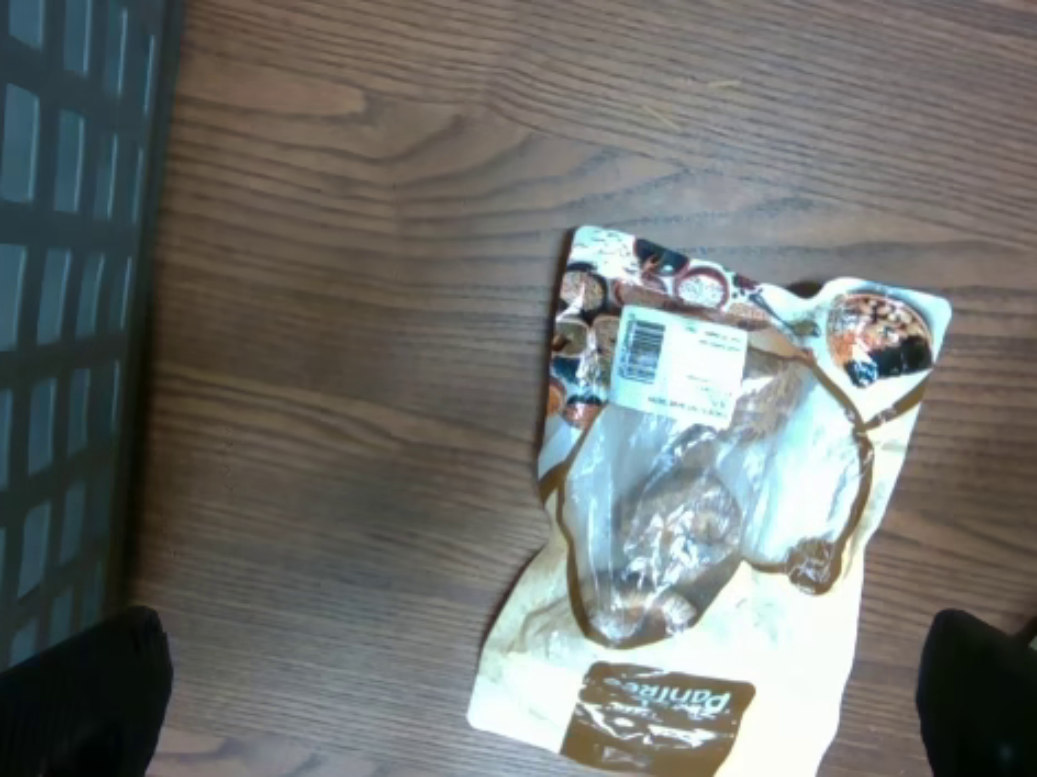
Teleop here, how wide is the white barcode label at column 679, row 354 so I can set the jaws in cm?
4.9 centimeters

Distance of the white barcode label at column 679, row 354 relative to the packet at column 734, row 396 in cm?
2.7 centimeters

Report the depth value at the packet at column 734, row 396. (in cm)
27.7 centimeters

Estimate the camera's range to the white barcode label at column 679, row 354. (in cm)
27.5 centimeters

